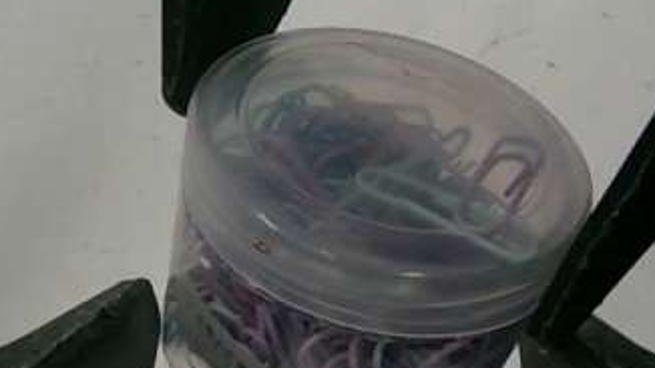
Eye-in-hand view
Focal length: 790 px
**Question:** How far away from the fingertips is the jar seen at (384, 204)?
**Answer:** Approximately 4.7 cm

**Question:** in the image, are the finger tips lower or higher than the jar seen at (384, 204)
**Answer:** Lower

